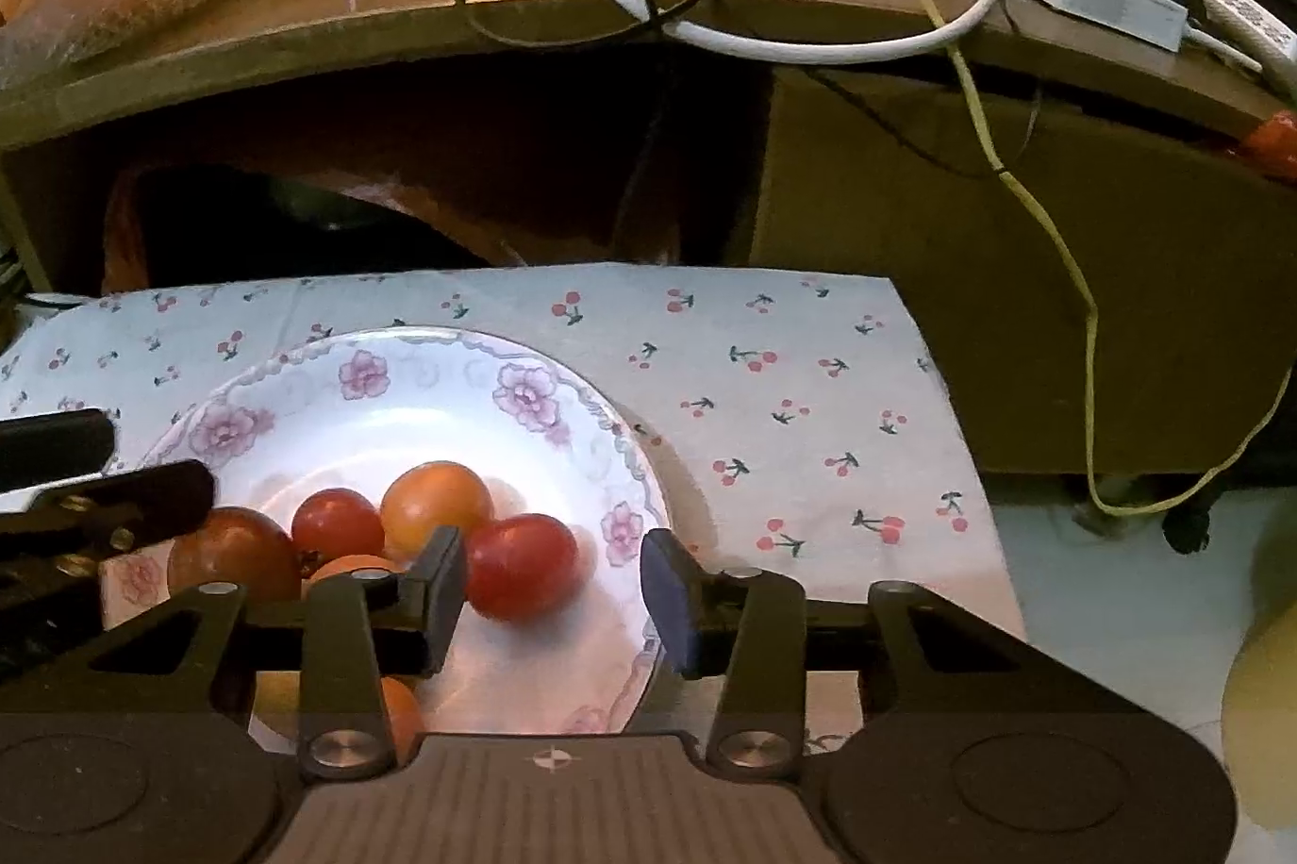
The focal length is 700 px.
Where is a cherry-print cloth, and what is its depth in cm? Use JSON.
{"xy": [789, 409], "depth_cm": 24.7}
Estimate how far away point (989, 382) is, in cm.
32.7
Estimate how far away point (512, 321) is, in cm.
28.8
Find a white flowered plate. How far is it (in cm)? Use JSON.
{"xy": [354, 409], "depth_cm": 24.5}
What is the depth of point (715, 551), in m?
0.211
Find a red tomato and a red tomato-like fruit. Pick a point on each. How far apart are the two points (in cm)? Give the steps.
Red tomato: pixel (522, 563), depth: about 18.2 cm
Red tomato-like fruit: pixel (239, 545), depth: about 17.6 cm
Gap across the image: about 7.9 cm
Depth gap = 18.2 - 17.6 = 0.6 cm
Straight-line distance = sqrt(gap across the image^2 + depth gap^2) = sqrt(7.9^2 + 0.6^2) = 7.9 cm
